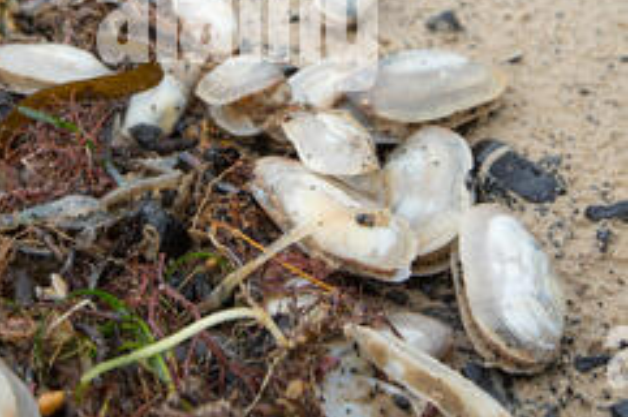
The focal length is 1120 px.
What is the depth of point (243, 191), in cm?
44.1
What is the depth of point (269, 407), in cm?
36.7
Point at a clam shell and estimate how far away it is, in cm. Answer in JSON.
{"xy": [454, 400], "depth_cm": 36.8}
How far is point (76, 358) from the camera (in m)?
0.380
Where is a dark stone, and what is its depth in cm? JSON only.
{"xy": [514, 175], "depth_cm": 46.1}
